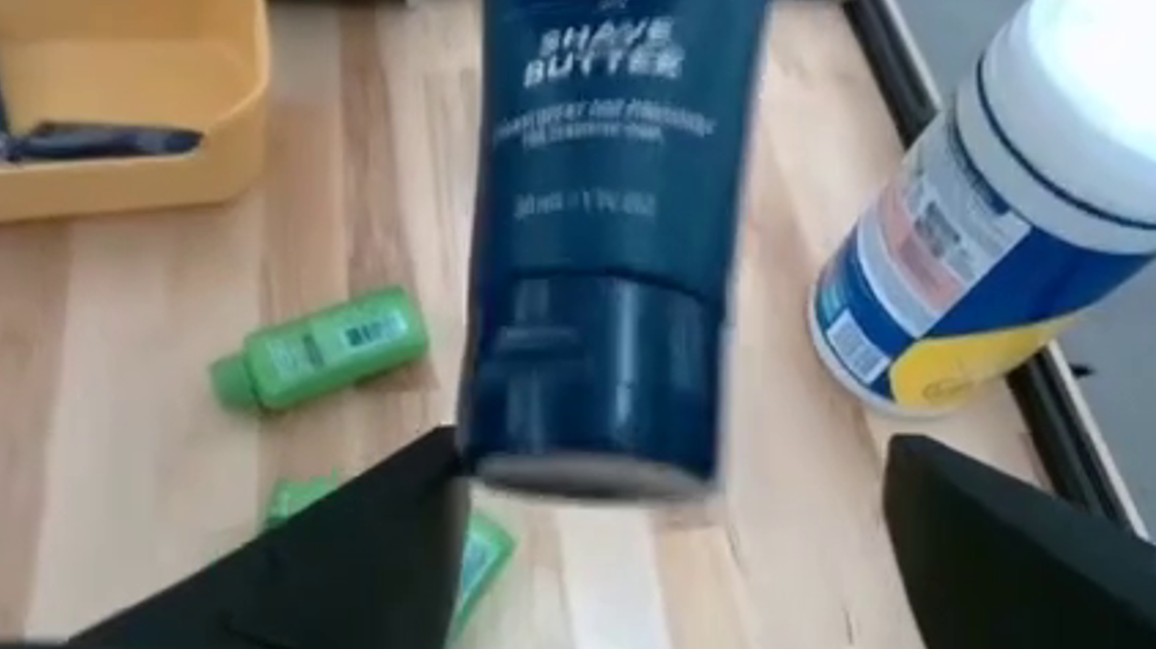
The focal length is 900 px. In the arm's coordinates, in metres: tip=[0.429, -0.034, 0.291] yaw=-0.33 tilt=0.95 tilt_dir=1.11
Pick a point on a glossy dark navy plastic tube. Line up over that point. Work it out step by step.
Glossy dark navy plastic tube: pixel (601, 204)
Spot straight below the gripper: (685, 474)
Gap right in the picture ≈ -0.016 m
Gap up in the picture ≈ 0.017 m
Picture right, in the arm's axes = (cos(yaw), sin(yaw)) = (cos(-0.33), sin(-0.33)) = (0.946, -0.324)
Picture up, in the arm's axes = (-sin(yaw), cos(yaw)) = (0.324, 0.946)
Move = gap right × picture right + gap up × picture up = -0.016 × (0.946, -0.324) + 0.017 × (0.324, 0.946) = (-0.010, 0.021) m
New position = tip + move = (0.429, -0.034) + (-0.010, 0.021) = (0.419, -0.013) m
Distance to move = √((-0.010)² + 0.021²) = 0.023 m
Lined up already (within 0.02 m)? 0.023 ≥ 0.02, so no
